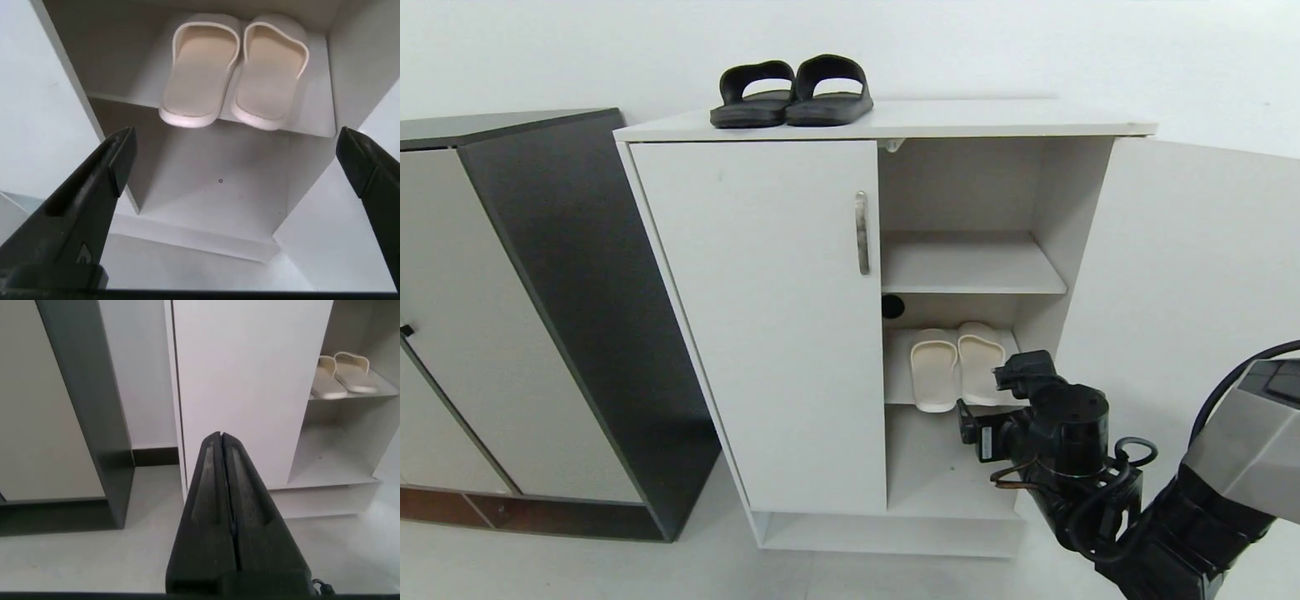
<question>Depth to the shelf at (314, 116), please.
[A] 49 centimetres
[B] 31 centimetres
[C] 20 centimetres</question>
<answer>[B]</answer>
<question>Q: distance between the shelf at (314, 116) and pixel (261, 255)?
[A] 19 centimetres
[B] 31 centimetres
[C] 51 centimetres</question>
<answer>[B]</answer>
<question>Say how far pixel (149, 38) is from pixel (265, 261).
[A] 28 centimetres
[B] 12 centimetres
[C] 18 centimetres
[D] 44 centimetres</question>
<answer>[D]</answer>
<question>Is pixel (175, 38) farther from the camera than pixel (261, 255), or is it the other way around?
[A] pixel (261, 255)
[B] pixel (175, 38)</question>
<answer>[A]</answer>
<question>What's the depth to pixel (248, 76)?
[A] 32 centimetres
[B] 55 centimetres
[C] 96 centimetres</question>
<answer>[A]</answer>
